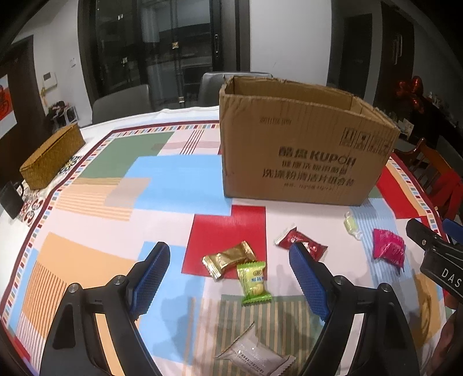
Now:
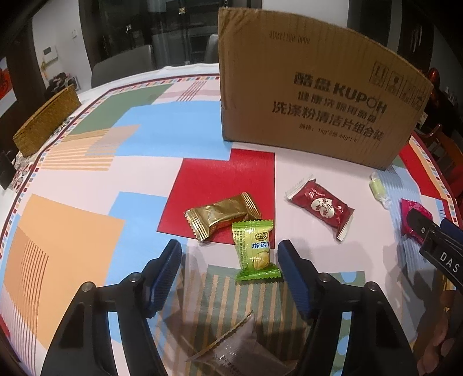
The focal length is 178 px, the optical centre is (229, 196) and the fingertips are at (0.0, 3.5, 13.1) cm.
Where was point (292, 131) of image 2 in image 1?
[278, 188]
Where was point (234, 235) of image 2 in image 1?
[238, 273]
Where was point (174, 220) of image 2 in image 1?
[194, 264]
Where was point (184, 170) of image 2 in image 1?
[196, 224]
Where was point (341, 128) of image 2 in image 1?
[317, 182]
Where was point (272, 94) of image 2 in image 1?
[262, 164]
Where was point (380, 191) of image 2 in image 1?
[352, 226]
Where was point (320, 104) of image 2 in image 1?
[300, 168]
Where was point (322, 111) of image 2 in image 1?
[301, 172]
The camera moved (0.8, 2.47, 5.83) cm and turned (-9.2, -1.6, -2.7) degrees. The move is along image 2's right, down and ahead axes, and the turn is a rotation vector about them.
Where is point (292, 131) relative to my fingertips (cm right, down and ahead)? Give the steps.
Same point in image 1: (278, 188)
Lens distortion: too large to triangulate
Estimated depth: about 17.1 cm
Right of the camera: about 6.6 cm
Down from the camera: about -6.9 cm
From the fingertips = (right, down, depth) - fingertips = (6.6, -6.9, 17.1) - (0.0, 3.5, 13.1) = (6.6, -10.4, 4.0) cm
Would closing now pinch that exact spot? no
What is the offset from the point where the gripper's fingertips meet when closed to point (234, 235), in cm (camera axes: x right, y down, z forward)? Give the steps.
Same point in image 1: (238, 273)
Lens distortion: small
Without the rotation = (238, 273) rotated by (9.2, 1.6, 2.7) degrees = (240, 242)
Disparity in y = 242 - 235 = 7 px, too small to triangulate
Estimated depth: about 13.0 cm
Right of the camera = (x - centre x) * depth / focal length = (234 - 229) * 13.0 / 178 = 0.4 cm
Down from the camera = (y - centre y) * depth / focal length = (235 - 196) * 13.0 / 178 = 2.8 cm
From the fingertips = (right, down, depth) - fingertips = (0.4, 2.8, 13.0) - (0.0, 3.5, 13.1) = (0.4, -0.7, -0.1) cm
Would closing now pinch that exact spot? yes
